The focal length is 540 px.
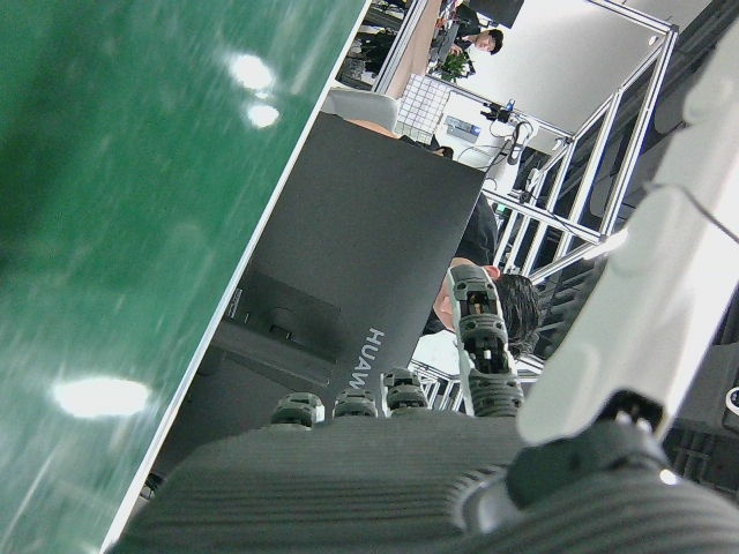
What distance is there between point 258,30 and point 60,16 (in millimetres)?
99

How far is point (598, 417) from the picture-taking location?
0.231ft

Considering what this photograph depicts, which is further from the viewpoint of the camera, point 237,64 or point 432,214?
point 432,214

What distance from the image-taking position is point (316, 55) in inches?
10.79

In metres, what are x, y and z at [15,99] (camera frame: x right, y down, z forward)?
(-0.069, -0.035, 0.103)

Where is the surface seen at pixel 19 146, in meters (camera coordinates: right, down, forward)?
(-0.072, -0.028, 0.109)

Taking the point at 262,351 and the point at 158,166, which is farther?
the point at 262,351

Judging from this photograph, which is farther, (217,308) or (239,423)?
(239,423)

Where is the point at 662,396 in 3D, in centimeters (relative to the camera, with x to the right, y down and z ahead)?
(3.8, 1.5, 6.9)

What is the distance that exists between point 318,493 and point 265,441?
19 millimetres

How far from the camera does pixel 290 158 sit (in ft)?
0.985

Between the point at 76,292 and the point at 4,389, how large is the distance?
30mm

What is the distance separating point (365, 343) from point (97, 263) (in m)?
0.499

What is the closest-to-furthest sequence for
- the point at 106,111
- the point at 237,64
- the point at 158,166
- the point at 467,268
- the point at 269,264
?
the point at 106,111 < the point at 158,166 < the point at 237,64 < the point at 467,268 < the point at 269,264

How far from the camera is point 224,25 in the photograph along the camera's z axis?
0.168 m

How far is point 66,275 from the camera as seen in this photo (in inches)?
5.61

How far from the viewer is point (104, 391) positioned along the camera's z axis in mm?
193

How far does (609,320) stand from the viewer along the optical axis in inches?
2.86

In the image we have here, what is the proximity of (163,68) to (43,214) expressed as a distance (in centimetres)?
5.1

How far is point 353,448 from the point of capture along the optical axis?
0.093m

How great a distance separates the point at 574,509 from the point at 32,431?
15.8cm

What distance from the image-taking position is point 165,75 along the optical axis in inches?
5.82

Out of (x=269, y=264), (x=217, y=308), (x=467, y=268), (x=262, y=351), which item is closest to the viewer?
(x=467, y=268)
